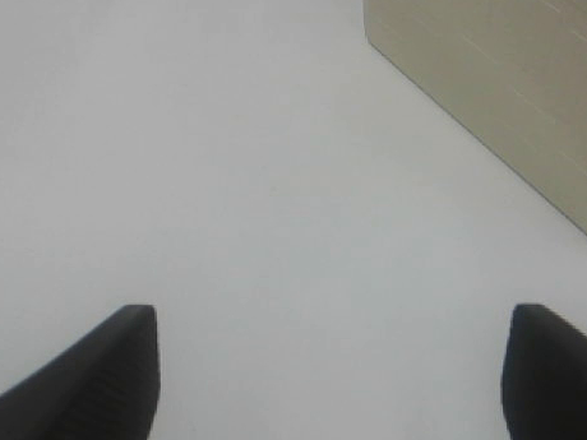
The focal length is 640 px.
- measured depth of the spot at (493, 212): 427 millimetres
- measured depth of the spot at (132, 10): 589 millimetres
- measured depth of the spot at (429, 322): 383 millimetres
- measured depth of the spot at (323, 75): 520 millimetres
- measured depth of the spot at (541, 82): 372 millimetres
